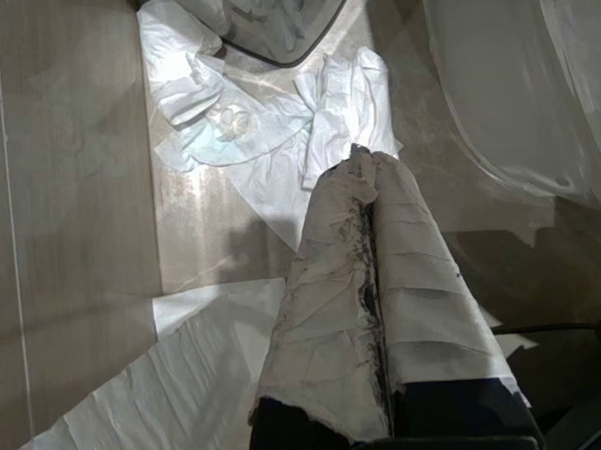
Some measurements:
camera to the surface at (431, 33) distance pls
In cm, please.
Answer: 59.1 cm
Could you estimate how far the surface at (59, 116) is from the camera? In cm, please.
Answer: 41.8 cm
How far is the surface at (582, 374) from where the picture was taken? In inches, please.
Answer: 22.5 in
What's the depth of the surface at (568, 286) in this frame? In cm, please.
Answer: 58.8 cm
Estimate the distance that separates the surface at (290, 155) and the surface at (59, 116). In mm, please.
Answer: 256 mm
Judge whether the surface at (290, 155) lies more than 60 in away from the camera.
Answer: no
